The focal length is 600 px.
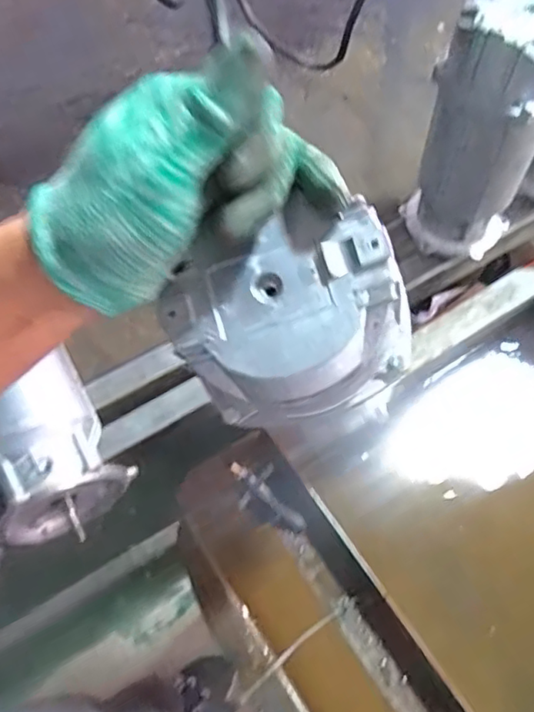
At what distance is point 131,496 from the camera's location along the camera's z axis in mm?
1465

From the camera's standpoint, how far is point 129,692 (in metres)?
0.839

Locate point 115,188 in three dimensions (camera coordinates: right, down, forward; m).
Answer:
(-0.061, -0.067, 0.243)

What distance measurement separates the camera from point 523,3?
22.03 inches

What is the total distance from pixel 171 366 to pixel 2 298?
0.445 meters

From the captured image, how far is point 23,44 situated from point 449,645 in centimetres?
116.3

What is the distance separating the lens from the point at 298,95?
36.05 inches

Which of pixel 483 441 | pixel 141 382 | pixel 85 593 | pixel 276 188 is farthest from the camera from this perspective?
pixel 85 593

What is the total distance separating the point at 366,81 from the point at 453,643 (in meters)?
0.849

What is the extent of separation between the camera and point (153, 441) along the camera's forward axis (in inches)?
27.15

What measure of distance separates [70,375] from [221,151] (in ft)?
1.419

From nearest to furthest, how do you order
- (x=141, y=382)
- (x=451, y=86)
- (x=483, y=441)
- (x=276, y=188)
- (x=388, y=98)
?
(x=276, y=188) < (x=451, y=86) < (x=141, y=382) < (x=483, y=441) < (x=388, y=98)

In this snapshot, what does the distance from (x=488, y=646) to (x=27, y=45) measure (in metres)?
1.184

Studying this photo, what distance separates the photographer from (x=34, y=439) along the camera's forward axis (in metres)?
0.558

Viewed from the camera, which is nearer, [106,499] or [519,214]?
[106,499]

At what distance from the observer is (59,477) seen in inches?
21.26

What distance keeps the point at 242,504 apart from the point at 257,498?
0.66 inches

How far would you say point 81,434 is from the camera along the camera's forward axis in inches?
23.30

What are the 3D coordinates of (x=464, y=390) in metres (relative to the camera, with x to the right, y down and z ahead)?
(0.264, 0.047, 0.789)

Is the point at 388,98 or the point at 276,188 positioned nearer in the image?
the point at 276,188

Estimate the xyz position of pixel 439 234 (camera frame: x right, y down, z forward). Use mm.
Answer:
(229, -161, 787)

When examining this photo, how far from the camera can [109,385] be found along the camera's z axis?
71.6cm

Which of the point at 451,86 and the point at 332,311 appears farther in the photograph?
the point at 451,86
